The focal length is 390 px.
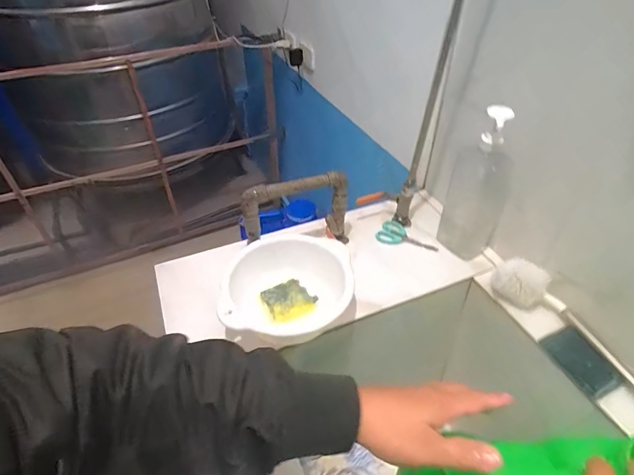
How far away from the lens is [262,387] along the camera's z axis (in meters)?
0.328

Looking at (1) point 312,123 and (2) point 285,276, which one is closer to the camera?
(2) point 285,276

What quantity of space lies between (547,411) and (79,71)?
1758mm

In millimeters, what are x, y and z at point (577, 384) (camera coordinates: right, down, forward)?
(378, 214, 565)

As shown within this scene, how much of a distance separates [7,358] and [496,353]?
665mm

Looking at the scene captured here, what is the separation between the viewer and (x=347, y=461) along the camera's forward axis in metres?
0.847

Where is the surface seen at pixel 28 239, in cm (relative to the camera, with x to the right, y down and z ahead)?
(-138.0, 0.7, 186.2)

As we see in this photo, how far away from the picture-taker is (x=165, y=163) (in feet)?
5.780

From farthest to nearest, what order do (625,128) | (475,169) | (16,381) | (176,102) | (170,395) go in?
(176,102)
(475,169)
(625,128)
(170,395)
(16,381)

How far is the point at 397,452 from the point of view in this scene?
33.5cm

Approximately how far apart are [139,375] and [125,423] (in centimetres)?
3.6

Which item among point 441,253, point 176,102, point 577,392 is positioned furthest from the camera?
point 176,102

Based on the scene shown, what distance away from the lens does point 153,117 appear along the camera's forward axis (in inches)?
67.95

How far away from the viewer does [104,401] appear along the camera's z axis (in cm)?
27.9

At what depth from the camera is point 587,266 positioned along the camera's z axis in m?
0.599

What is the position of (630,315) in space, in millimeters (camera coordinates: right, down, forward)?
(461, 116, 572)

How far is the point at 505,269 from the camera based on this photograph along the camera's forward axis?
654 millimetres

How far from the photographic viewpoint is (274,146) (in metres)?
2.005

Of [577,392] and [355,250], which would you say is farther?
[355,250]

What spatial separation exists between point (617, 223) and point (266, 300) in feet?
1.738

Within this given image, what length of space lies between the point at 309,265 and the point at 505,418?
39.5 cm

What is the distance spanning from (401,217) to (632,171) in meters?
0.395

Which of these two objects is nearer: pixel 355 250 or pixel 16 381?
pixel 16 381
